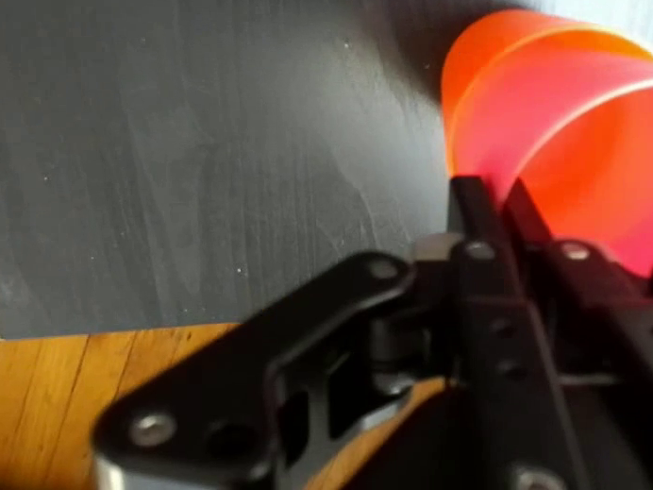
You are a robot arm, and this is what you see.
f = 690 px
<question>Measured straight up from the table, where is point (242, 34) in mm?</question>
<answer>0 mm</answer>
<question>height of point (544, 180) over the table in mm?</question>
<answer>61 mm</answer>
